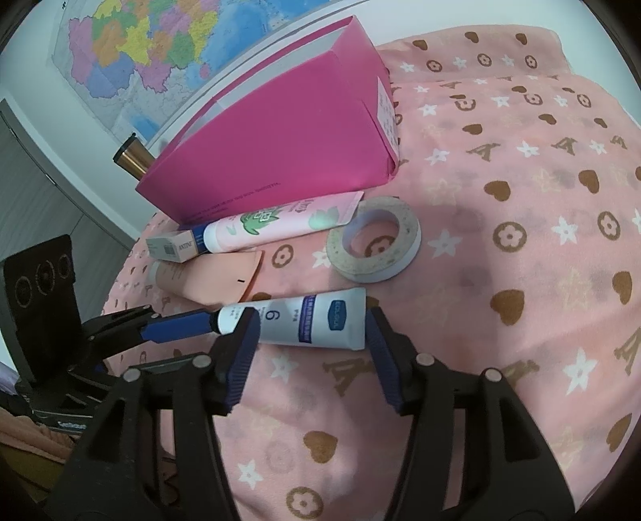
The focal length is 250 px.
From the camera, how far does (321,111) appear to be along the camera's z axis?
13.3 cm

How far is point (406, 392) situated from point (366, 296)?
0.07m

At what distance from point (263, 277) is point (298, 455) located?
130 mm

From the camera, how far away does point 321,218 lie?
6.16 inches

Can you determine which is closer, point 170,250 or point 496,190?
point 496,190

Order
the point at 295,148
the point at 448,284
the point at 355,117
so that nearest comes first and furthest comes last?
1. the point at 448,284
2. the point at 355,117
3. the point at 295,148

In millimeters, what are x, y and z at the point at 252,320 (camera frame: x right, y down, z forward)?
(-26, 30, 104)

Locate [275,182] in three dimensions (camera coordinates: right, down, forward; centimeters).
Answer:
(-2.9, -5.8, 20.0)

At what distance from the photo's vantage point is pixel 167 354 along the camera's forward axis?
0.20m

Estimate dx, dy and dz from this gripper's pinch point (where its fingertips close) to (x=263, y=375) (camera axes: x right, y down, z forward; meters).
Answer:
(-0.030, 0.039, 0.006)

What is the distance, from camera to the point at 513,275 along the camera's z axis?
90 millimetres

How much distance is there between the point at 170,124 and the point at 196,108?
115 millimetres

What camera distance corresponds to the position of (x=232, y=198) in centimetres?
23.1

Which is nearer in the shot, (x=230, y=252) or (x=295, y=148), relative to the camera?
(x=295, y=148)

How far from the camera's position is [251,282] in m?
0.19

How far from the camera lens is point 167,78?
373 millimetres

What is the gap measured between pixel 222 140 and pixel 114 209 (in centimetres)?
146.1

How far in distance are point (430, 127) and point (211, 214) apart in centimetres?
24.7

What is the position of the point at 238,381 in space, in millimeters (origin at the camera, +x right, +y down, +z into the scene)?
(-26, 47, 78)

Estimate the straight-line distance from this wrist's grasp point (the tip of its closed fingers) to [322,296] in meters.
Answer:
0.01

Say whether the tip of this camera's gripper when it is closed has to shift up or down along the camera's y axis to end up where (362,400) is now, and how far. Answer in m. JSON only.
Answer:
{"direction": "down", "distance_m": 0.034}

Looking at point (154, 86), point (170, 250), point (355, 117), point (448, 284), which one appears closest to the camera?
point (448, 284)

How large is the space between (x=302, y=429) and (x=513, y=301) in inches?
4.80

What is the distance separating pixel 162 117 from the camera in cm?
48.0

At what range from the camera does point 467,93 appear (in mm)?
185

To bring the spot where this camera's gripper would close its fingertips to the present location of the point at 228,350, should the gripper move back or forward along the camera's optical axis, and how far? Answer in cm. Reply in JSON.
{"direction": "back", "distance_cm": 4.6}

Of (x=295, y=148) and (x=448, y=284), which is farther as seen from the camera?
(x=295, y=148)
